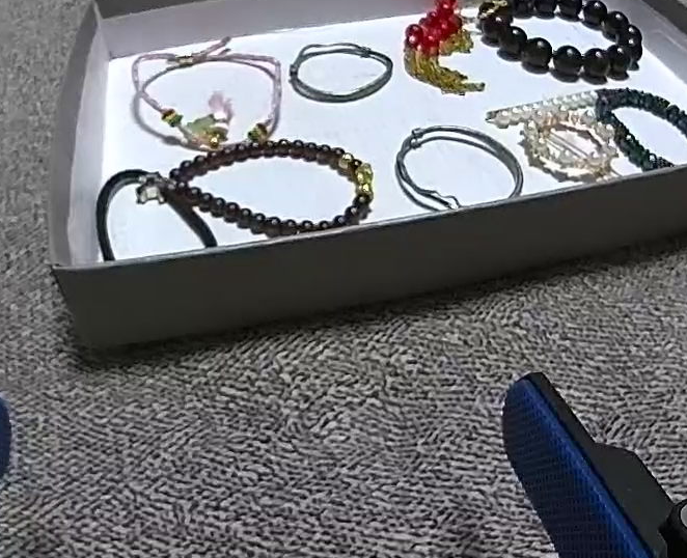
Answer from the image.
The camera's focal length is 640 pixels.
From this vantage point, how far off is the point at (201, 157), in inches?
9.2 inches.
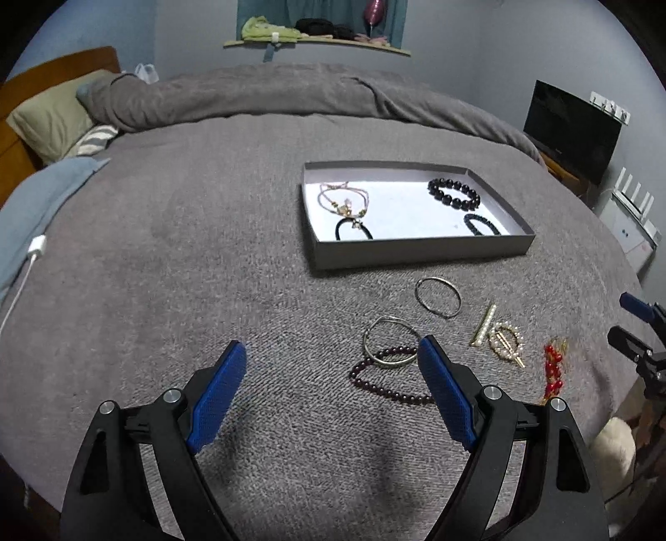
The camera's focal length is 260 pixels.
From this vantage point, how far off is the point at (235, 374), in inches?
4.0 inches.
